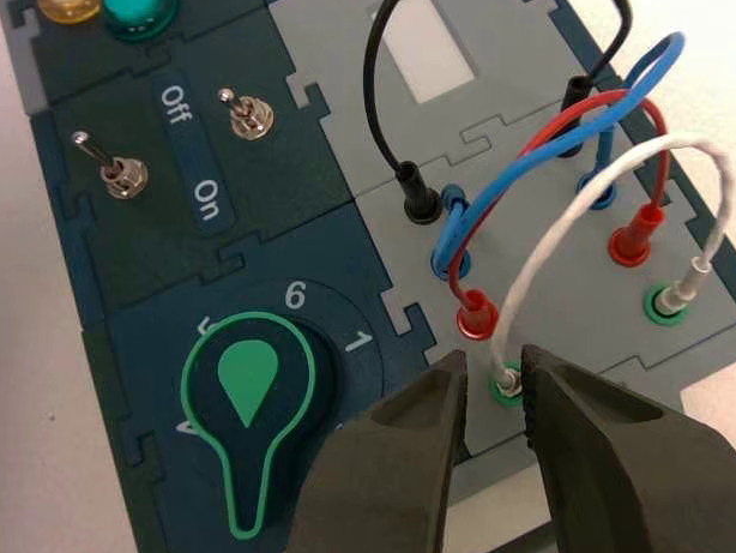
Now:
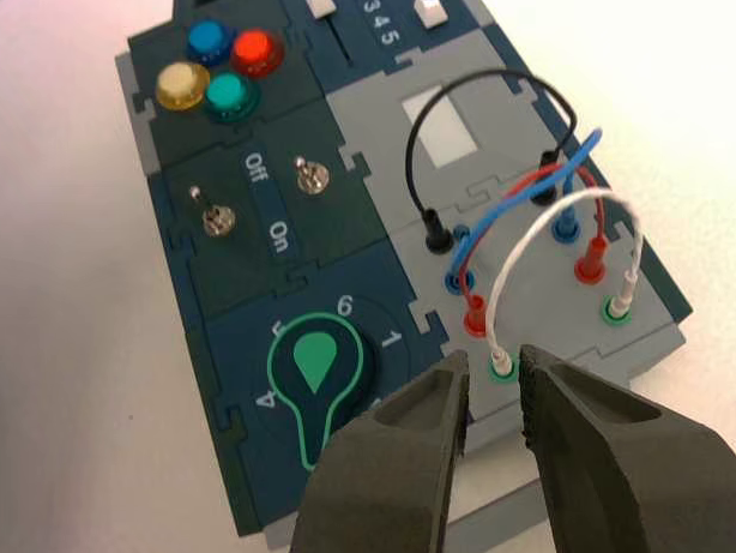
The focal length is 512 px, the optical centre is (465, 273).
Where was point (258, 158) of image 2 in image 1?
[178, 92]
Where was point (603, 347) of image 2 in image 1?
[647, 355]
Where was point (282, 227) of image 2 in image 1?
[210, 186]
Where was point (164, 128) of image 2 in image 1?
[52, 49]
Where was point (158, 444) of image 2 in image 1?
[86, 451]
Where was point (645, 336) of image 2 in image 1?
[705, 340]
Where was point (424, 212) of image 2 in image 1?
[399, 167]
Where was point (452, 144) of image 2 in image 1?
[439, 70]
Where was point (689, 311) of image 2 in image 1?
out of view
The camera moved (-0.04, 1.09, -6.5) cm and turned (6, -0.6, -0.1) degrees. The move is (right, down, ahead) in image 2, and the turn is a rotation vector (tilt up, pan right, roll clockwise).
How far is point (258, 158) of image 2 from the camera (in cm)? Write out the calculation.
In image 1: (178, 92)
Lens distortion: small
With the camera's turn undone = (178, 92) rotated by (-6, 0.6, 0.1) degrees = (194, 151)
Shift in x = 194 - 258 = -64 px
Pixels from centre = 194 - 465 = -271 px
Depth = (focal length · move right - pixels from centre · move ahead) / shift = (512 · (-0.04) - (-271) · (-6.5)) / (-64) = (-20.48 - 1761.5) / (-64) = -1781.98 / (-64) = 27.8 cm
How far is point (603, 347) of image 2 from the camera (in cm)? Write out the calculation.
In image 1: (647, 355)
Lens distortion: small
With the camera's turn undone = (647, 355) rotated by (-6, 0.6, 0.1) degrees = (657, 412)
Shift in y = 412 - 347 = 65 px
Pixels from centre = 412 - 273 = 139 px
Depth = (focal length · move down - pixels from centre · move ahead) / shift = (512 · 1.09 - 139 · (-6.5)) / 65 = (558.08 - (-903.5)) / 65 = 1461.58 / 65 = 22.5 cm
